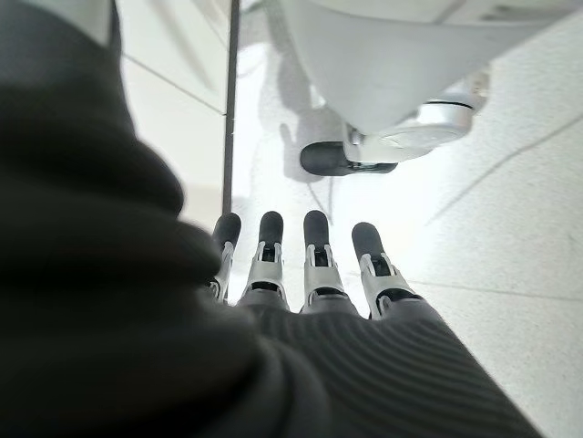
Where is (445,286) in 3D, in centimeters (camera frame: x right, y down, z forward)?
(34.8, 12.6, 53.0)

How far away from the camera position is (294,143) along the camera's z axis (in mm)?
562

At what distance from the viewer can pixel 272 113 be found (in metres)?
0.56

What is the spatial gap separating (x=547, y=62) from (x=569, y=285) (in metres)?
0.38

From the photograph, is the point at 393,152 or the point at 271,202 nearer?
the point at 393,152

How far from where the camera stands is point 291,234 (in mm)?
594

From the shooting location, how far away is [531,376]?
1.633ft

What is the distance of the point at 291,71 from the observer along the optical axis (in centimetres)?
54.3

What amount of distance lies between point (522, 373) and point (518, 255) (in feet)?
0.77

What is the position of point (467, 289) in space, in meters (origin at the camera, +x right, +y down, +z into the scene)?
(0.383, 0.130, 0.517)

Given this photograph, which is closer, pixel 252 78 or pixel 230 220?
pixel 230 220

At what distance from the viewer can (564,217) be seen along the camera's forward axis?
17.68 inches

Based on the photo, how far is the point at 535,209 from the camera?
465 millimetres

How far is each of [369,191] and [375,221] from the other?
0.06m

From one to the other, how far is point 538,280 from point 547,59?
0.38 metres

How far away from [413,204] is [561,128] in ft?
0.85

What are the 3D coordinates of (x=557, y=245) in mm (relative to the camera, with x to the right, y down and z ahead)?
(500, 40, 457)

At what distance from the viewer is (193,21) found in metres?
0.40

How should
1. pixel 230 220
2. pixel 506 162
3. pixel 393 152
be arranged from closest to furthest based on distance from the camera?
pixel 230 220
pixel 393 152
pixel 506 162

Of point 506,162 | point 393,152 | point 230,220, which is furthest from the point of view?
point 506,162

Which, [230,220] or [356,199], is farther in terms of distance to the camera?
[356,199]

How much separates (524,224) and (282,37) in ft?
1.86

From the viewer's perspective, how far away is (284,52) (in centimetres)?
54.1
